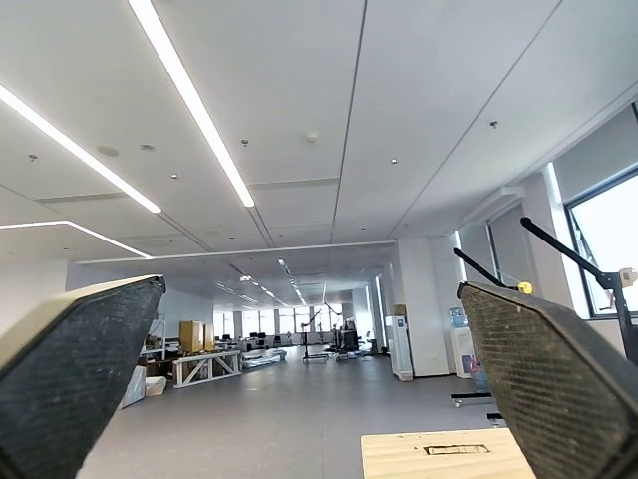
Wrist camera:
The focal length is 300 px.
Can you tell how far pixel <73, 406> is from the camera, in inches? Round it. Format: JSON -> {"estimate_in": 3}
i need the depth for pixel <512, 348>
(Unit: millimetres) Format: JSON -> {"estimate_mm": 72}
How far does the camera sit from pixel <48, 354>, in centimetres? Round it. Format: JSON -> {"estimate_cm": 6}
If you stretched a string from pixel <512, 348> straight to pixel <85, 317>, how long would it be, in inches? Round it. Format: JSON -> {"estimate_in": 4}
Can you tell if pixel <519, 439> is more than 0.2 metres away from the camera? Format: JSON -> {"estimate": false}
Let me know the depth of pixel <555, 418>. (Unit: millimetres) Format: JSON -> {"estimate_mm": 64}
